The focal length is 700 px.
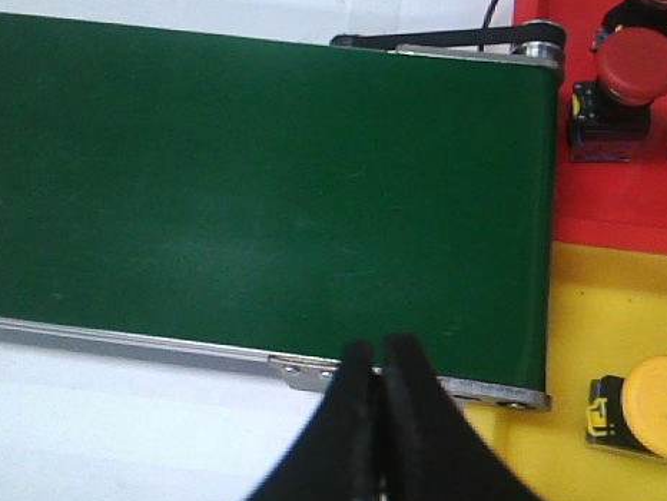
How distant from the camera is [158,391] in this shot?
14.12 inches

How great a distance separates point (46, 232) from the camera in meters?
0.312

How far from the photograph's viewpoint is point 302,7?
1.401ft

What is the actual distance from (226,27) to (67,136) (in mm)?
141

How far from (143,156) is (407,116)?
120mm

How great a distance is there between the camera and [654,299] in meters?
0.348

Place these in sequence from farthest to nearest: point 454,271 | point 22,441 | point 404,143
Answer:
point 22,441, point 404,143, point 454,271

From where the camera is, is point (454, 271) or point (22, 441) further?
point (22, 441)

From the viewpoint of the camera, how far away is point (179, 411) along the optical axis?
1.162ft

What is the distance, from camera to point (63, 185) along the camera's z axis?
319 mm

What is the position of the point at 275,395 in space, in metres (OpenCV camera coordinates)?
(-0.028, 0.071, 0.353)

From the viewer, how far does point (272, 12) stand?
1.403ft

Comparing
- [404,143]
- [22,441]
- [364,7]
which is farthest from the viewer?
[364,7]

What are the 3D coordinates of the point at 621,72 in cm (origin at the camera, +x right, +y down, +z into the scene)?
(12.9, -8.0, 30.6)

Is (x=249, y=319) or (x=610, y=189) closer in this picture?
(x=249, y=319)

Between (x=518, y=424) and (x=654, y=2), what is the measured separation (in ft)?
0.697

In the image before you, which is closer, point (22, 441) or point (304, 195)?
point (304, 195)

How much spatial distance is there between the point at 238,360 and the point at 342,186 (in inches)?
3.36

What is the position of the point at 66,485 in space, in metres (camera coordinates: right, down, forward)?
(-0.124, 0.109, 0.347)

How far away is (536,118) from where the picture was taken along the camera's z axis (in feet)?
1.019

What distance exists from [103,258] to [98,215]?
0.020 m

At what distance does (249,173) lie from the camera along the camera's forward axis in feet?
1.030

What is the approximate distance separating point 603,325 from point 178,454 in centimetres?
21.5
